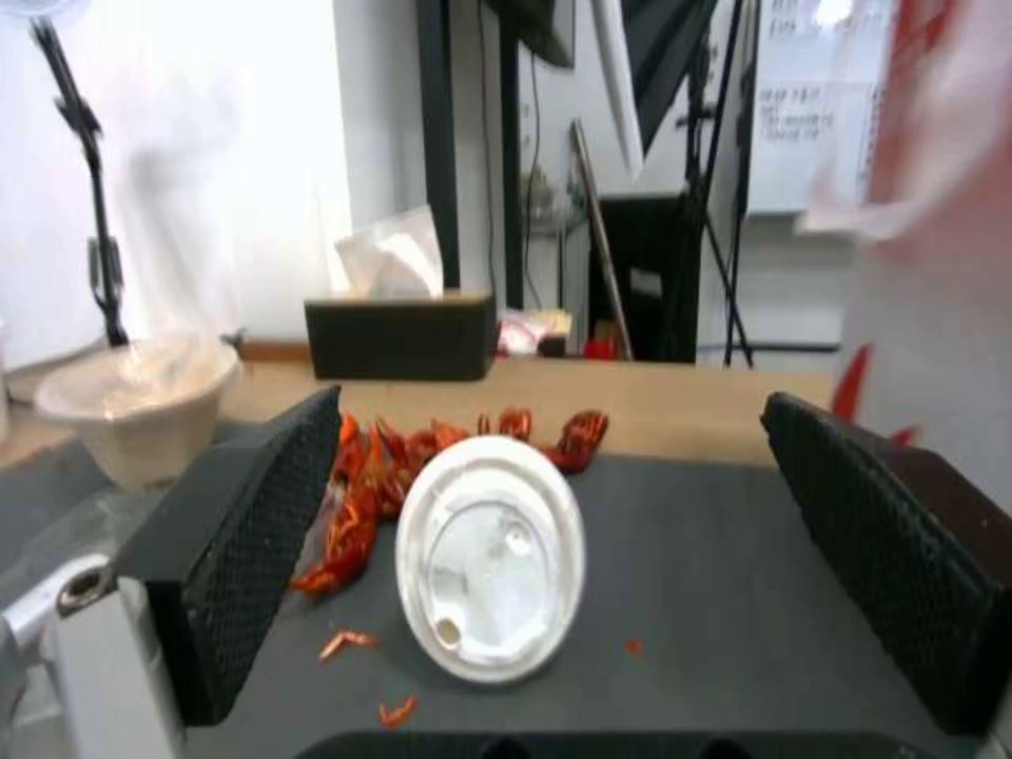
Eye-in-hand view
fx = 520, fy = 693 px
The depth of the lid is 23.4 cm.
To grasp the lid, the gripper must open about 9.0 cm.
